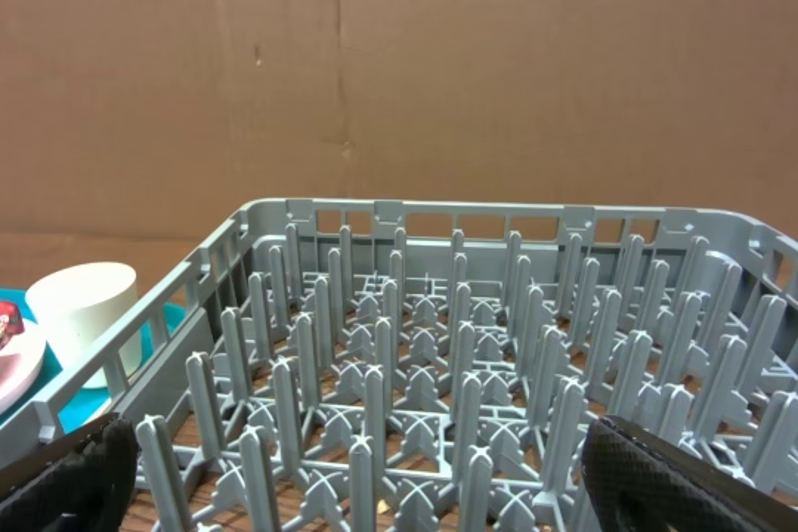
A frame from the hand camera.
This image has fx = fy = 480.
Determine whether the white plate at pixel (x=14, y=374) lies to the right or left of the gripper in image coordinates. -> left
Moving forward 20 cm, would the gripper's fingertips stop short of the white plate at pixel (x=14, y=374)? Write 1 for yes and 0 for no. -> 1
